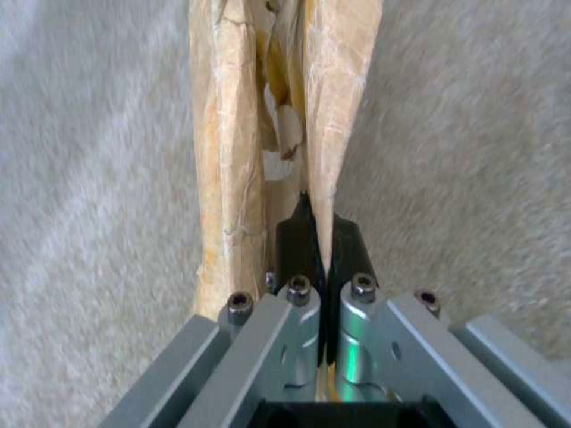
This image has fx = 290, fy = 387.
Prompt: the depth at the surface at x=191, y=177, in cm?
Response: The camera is 24 cm from the surface at x=191, y=177.

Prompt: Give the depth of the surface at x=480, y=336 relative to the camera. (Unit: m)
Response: The camera is 0.07 m from the surface at x=480, y=336.

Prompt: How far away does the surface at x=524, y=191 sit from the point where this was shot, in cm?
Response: Close to 19 cm.

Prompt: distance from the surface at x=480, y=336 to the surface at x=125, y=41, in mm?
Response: It's about 303 mm.

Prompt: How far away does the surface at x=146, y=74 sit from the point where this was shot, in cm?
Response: The camera is 25 cm from the surface at x=146, y=74.

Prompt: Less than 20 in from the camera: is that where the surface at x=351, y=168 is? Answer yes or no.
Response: Yes

